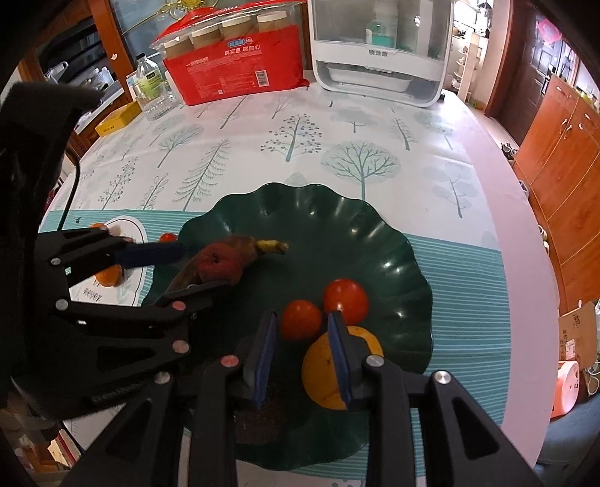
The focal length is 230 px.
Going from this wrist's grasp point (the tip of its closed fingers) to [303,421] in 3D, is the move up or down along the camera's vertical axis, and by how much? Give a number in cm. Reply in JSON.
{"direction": "down", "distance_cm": 8.0}

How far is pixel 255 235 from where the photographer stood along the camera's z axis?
0.212m

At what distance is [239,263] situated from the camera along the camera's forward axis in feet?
0.548

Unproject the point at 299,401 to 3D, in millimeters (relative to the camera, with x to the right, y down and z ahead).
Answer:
(-1, 104, 142)

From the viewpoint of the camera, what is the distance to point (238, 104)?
374 mm

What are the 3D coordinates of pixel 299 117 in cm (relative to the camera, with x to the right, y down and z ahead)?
(-0.2, -22.6, 32.1)

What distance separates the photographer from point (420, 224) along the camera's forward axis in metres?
0.213

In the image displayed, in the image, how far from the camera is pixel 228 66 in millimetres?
320

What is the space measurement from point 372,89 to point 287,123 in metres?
0.198

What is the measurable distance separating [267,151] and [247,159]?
2.9cm

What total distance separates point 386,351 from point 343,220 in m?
0.116

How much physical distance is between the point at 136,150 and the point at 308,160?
0.385 metres

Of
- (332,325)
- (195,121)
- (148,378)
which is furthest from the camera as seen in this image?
(195,121)

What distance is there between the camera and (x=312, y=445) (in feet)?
0.385

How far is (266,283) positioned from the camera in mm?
189

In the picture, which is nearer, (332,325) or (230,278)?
(332,325)

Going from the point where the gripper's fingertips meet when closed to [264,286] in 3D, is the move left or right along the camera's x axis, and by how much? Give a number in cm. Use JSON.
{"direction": "left", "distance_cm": 3.1}

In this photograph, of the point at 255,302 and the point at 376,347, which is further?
the point at 255,302

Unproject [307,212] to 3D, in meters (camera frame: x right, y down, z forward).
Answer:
(0.006, -0.042, 0.209)

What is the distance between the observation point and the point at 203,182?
0.884 feet

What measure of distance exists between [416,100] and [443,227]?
0.300 m

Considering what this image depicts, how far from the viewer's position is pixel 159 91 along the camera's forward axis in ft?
1.259

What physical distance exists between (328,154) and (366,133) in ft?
0.265

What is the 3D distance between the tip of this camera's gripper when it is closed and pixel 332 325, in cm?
2.8

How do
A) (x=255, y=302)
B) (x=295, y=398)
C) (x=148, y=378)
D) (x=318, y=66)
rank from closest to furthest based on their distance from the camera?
1. (x=148, y=378)
2. (x=295, y=398)
3. (x=255, y=302)
4. (x=318, y=66)

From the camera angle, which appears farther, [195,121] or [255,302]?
[195,121]

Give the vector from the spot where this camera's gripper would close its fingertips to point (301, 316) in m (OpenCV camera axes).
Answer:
(-0.001, 0.003, 0.022)
